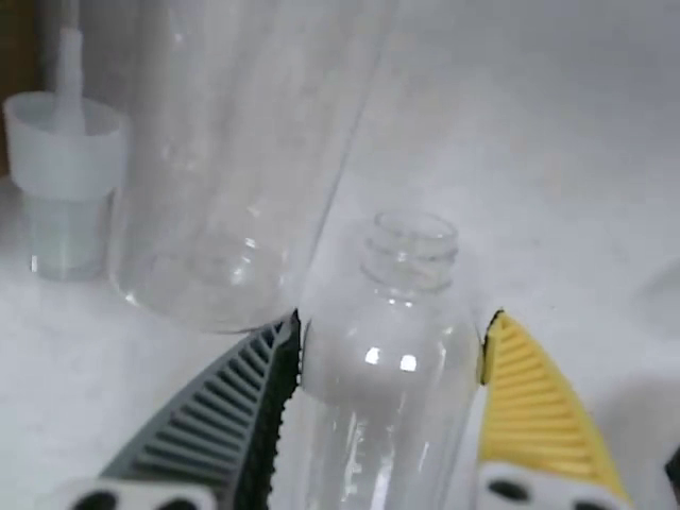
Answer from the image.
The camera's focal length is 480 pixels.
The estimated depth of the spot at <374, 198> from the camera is 12.5 cm.
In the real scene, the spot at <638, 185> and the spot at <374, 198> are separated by 6.3 cm, point to point.
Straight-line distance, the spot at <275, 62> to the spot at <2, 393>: 15.1 cm.
